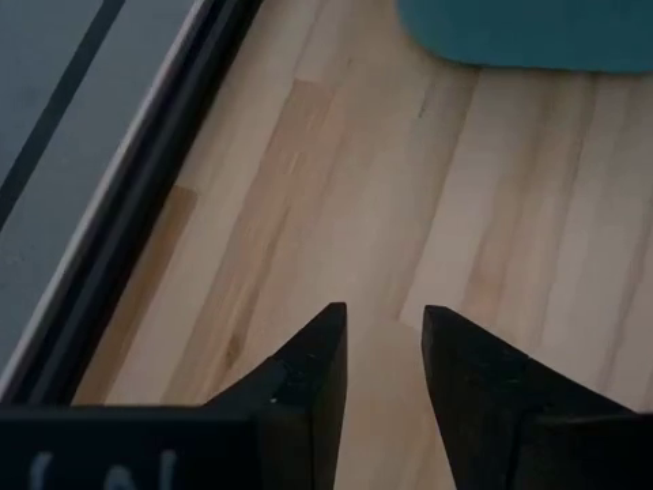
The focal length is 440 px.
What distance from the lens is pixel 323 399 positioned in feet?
0.215

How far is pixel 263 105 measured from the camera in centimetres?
23.7

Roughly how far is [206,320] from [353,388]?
0.076 m

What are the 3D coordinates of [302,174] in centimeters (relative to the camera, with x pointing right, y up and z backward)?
(-1.2, 3.5, -22.2)

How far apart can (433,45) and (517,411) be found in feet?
0.654

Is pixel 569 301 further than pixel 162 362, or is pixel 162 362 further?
pixel 162 362

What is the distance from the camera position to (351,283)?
204 millimetres

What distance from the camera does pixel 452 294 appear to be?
0.194 meters

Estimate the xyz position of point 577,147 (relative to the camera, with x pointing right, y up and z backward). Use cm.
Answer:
(11.8, 4.6, -20.1)

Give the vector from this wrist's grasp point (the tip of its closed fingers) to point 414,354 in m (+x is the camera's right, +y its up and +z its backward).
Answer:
(0.022, -0.028, -0.082)

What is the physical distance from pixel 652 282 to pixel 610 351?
36mm

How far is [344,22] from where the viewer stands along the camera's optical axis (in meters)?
0.242

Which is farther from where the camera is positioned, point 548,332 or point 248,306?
point 248,306

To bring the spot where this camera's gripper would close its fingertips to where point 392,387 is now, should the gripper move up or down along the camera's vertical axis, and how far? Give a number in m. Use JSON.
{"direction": "down", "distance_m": 0.041}

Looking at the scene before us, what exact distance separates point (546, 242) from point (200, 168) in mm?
174

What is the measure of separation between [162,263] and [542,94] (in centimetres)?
20.5

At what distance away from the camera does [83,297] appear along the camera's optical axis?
0.207 m

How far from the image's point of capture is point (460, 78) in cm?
22.1

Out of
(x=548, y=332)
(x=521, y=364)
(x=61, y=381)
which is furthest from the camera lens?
(x=61, y=381)

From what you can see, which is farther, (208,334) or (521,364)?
(208,334)

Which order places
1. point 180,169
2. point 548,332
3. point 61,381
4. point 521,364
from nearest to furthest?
point 521,364 < point 548,332 < point 61,381 < point 180,169

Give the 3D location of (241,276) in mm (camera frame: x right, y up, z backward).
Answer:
(-40, -15, -214)

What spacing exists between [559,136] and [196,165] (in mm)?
182

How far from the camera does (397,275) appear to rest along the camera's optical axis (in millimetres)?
201

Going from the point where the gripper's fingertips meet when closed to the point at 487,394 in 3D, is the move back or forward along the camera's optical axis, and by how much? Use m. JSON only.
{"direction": "back", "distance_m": 0.041}

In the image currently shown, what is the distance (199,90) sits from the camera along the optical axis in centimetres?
23.1

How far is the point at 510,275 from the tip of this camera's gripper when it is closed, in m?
0.106
